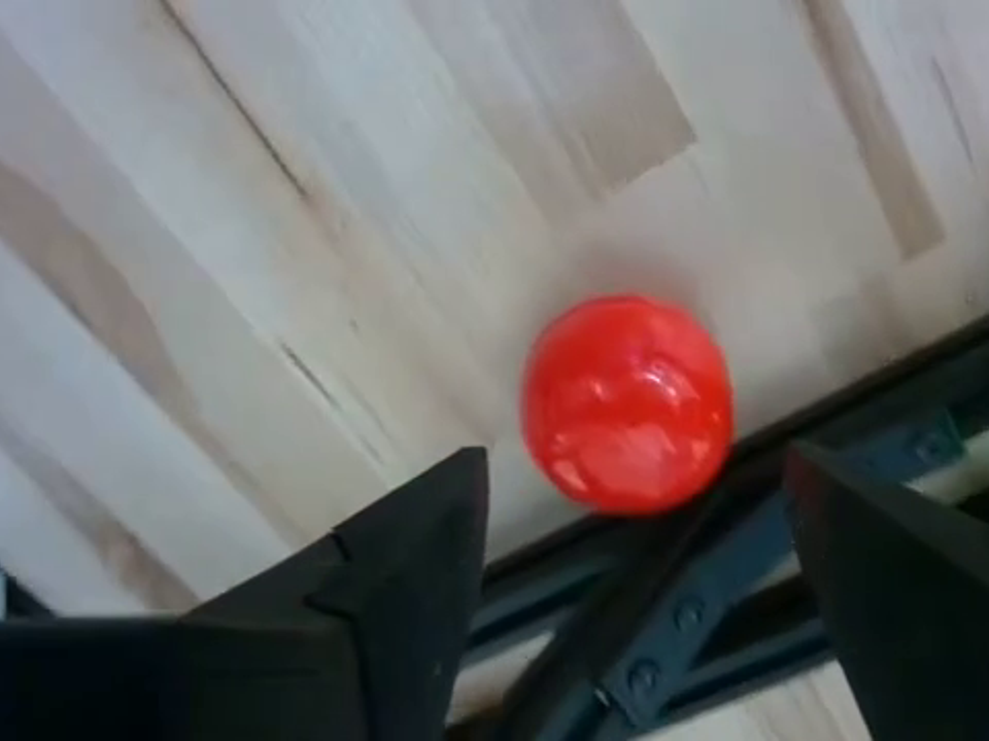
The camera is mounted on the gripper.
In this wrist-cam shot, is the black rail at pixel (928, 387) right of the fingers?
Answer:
Yes.
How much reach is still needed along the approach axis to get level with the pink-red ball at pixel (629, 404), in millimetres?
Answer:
40mm.
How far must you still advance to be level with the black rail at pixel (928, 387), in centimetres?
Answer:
5.8cm.
